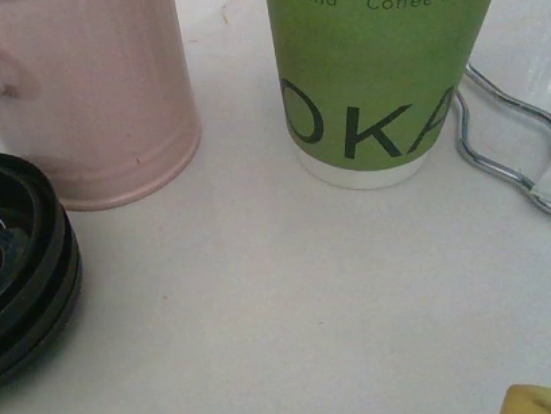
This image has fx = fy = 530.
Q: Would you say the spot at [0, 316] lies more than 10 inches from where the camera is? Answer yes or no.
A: no
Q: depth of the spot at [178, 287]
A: around 19.8 centimeters
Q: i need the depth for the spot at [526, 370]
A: around 17.2 centimeters
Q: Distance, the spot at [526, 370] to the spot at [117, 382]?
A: around 13.3 centimeters
